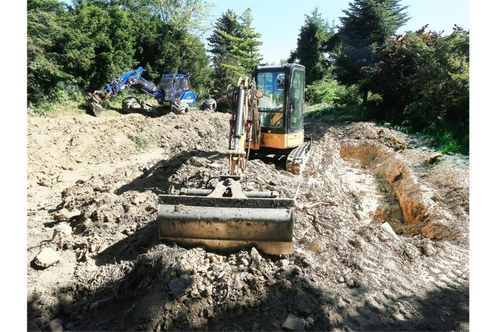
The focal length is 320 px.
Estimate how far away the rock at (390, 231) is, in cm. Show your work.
Edges: (382, 223), (399, 239)
Physical size ~ 36.0 cm
Size in pixels = sqrt((399 - 382)**2 + (239 - 223)**2) = 23 px
Depth = focal length * physical size / size in pixels = 320 * 36.0 / 23 = 500.9 cm
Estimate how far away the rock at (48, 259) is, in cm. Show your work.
Edges: (33, 258), (61, 258)
Physical size ~ 34.3 cm
Size in pixels = 61 - 33 = 28 px
Depth = focal length * physical size / size in pixels = 320 * 34.3 / 28 = 392.0 cm
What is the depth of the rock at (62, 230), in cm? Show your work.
Edges: (52, 234), (72, 229)
Physical size ~ 31.3 cm
Size in pixels = sqrt((72 - 52)**2 + (234 - 229)**2) = 21 px
Depth = focal length * physical size / size in pixels = 320 * 31.3 / 21 = 477.0 cm
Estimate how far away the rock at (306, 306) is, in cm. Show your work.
Edges: (293, 305), (318, 305)
Physical size ~ 23.6 cm
Size in pixels = 318 - 293 = 25 px
Depth = focal length * physical size / size in pixels = 320 * 23.6 / 25 = 302.1 cm
